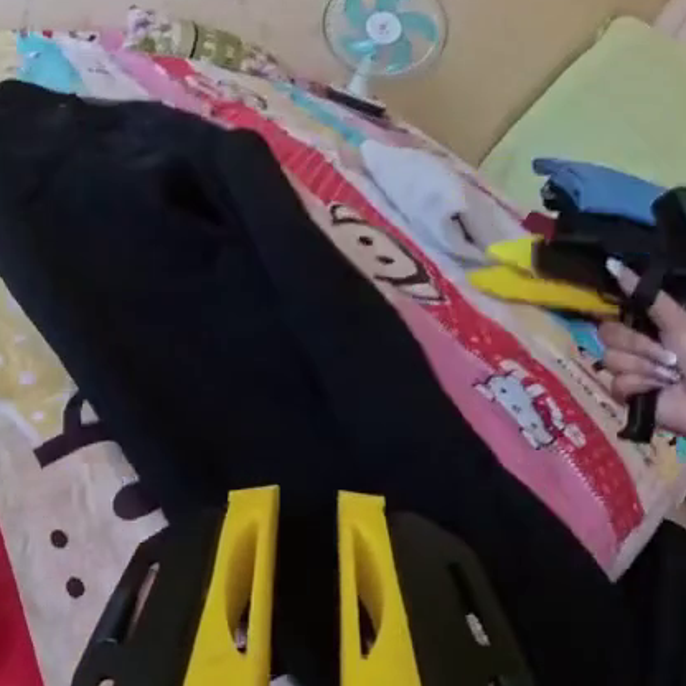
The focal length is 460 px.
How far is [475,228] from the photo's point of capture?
0.644 m

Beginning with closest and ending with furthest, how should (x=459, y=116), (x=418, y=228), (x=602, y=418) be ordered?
(x=602, y=418) < (x=418, y=228) < (x=459, y=116)

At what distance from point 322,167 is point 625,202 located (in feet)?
1.622

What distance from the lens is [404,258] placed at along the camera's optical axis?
594mm

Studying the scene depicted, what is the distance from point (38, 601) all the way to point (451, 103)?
2438 mm

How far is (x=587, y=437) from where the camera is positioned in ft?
1.377

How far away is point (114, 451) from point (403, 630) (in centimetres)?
16.6

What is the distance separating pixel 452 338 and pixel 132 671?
1.425 feet

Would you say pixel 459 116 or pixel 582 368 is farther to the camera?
pixel 459 116

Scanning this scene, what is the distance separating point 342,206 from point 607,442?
1.436 feet

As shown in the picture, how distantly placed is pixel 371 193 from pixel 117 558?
0.690 meters

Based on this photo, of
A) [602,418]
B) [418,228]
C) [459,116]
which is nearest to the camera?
[602,418]

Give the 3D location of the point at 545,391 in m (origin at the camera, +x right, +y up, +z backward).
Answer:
(0.202, -0.039, -0.447)

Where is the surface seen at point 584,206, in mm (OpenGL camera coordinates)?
(385, 244, -718)

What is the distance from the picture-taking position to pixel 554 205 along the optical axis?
34.92 inches

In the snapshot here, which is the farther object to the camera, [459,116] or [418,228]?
[459,116]

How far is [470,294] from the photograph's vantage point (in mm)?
609

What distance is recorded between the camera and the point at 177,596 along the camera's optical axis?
77mm

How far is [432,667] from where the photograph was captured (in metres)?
0.065

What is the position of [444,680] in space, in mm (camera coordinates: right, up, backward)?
(18, -54, -62)

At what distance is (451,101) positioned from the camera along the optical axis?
2.118 metres

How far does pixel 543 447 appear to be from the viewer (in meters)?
0.369
